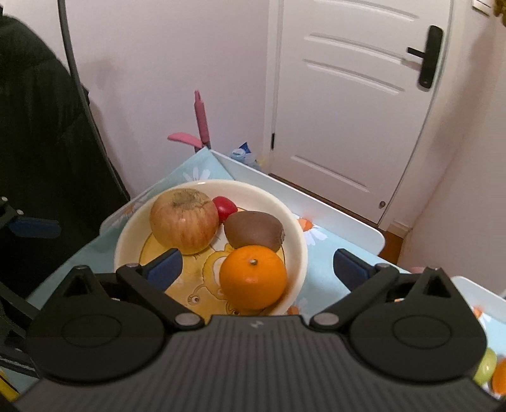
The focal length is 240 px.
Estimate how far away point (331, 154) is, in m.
1.222
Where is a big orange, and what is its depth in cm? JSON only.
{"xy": [253, 279], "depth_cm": 18.7}
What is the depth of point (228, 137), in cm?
115.3
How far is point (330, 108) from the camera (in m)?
1.070
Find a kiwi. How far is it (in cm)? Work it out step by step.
Location: (246, 228)
Edges: (224, 228), (284, 233)
Span in pixels = sqrt((284 - 224)^2 + (233 - 228)^2) = 60 px
Physical span ≈ 6.5 cm
Distance = focal length * physical span / span in pixels = 240 * 6.5 / 60 = 26.0 cm
